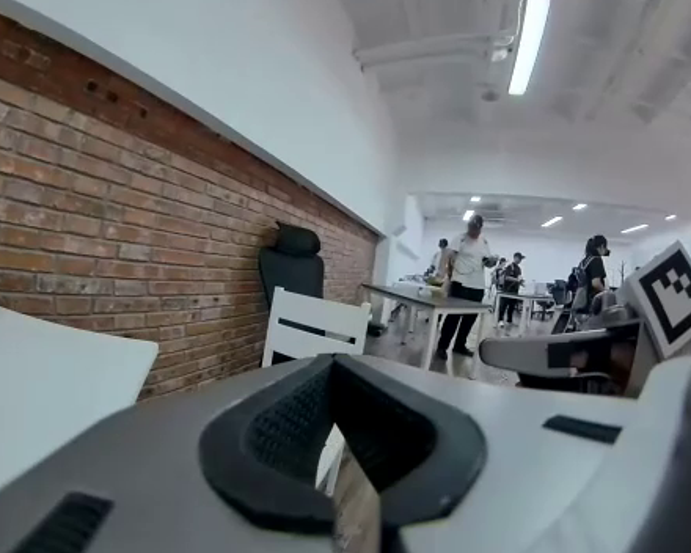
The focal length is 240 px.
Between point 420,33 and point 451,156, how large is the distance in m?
1.736

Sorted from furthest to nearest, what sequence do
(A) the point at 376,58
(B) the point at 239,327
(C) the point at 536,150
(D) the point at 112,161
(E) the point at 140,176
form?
1. (C) the point at 536,150
2. (A) the point at 376,58
3. (B) the point at 239,327
4. (E) the point at 140,176
5. (D) the point at 112,161

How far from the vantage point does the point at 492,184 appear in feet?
8.996

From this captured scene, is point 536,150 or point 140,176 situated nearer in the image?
point 140,176

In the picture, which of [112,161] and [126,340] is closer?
[126,340]

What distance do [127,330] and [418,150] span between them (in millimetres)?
3643

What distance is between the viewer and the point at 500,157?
2.673 meters

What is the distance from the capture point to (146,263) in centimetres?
65.5

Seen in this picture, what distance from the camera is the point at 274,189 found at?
46.88 inches

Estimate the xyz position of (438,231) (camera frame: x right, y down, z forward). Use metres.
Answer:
(2.502, -1.137, 6.042)

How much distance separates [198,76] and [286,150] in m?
0.543

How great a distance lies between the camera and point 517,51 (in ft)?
3.738

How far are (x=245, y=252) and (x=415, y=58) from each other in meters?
2.033

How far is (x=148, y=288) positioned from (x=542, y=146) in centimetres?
425.1

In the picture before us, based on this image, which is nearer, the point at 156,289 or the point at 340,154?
the point at 156,289

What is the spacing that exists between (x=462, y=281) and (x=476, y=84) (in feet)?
7.458

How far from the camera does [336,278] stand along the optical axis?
2176 millimetres

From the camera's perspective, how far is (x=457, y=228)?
5883mm

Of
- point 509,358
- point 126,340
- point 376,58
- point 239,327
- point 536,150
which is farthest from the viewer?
point 536,150

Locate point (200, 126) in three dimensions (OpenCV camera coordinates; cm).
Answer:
(-56.7, -56.8, 70.3)

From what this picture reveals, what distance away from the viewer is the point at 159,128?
0.565 meters

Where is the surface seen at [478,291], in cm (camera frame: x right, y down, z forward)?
(158.7, 21.6, 269.9)

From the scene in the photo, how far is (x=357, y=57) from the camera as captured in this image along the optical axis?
150.1 cm
